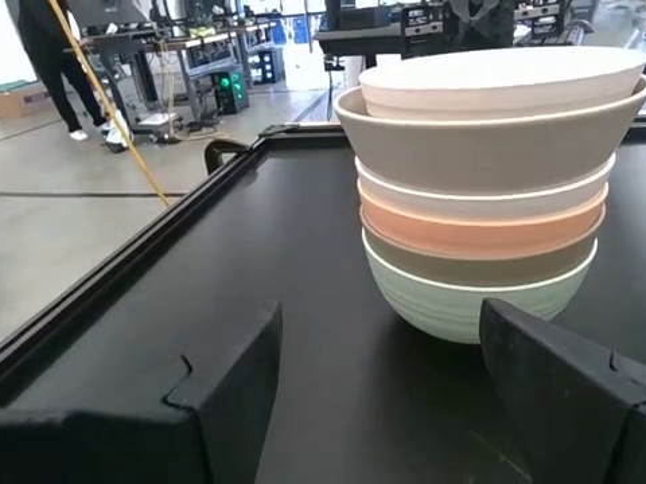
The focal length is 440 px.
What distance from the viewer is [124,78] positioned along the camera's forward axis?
4.972m

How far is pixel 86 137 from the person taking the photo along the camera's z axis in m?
5.190

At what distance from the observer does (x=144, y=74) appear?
4956 millimetres

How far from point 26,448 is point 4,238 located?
357.2 cm

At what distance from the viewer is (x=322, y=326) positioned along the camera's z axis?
1.135ft

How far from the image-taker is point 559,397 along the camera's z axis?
0.072m

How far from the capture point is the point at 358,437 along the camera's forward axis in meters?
0.253

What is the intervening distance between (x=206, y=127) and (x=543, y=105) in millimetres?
5081

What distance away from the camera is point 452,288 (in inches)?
9.28

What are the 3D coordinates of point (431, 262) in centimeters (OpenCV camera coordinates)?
(5.9, 1.1, 23.5)

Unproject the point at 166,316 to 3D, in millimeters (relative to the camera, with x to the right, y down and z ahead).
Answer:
(-135, 64, 381)

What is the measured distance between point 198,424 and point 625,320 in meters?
0.341

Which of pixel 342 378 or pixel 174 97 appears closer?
pixel 342 378

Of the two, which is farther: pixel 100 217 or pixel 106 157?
pixel 106 157

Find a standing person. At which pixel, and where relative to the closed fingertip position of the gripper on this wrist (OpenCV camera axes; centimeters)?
(45, 54), offset (-286.0, -194.6, 447.6)

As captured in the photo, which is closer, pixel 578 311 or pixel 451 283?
pixel 451 283

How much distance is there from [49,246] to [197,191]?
2.645 meters

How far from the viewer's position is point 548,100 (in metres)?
0.190
